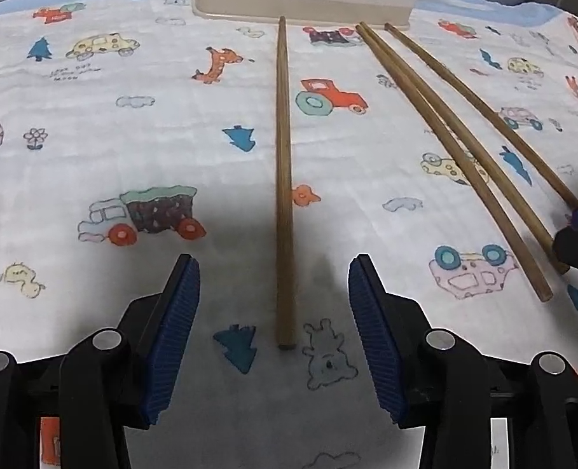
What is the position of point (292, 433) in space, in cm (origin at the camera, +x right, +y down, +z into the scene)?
(0.2, 7.1, 12.6)

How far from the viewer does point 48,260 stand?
0.138 meters

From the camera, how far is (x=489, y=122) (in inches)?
9.74

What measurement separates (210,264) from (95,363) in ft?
0.279

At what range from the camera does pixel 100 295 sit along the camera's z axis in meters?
0.137

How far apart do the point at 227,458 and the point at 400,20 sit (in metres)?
0.338

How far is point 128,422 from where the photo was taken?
0.069m

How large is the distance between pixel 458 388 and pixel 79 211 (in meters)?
0.154

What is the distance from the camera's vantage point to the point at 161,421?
0.388 ft

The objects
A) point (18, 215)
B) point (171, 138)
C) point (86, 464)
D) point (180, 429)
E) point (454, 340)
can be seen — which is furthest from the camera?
point (171, 138)

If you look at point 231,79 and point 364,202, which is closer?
point 364,202

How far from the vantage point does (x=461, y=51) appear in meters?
0.305

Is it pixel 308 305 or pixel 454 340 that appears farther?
pixel 308 305

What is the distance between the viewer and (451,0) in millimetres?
389

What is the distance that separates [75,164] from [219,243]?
0.264 feet

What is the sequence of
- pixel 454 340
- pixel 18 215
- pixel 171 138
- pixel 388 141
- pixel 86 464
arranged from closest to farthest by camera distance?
1. pixel 86 464
2. pixel 454 340
3. pixel 18 215
4. pixel 171 138
5. pixel 388 141

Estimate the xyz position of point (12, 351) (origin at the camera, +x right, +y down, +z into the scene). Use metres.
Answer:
(-0.101, 0.049, 0.115)

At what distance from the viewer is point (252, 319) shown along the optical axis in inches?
5.74

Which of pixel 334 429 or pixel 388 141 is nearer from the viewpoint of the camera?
pixel 334 429

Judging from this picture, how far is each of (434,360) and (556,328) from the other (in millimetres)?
140

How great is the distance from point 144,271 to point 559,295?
20.7 centimetres

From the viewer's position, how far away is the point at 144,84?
0.202 m

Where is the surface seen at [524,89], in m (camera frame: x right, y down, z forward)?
(0.216, -0.121, 0.292)
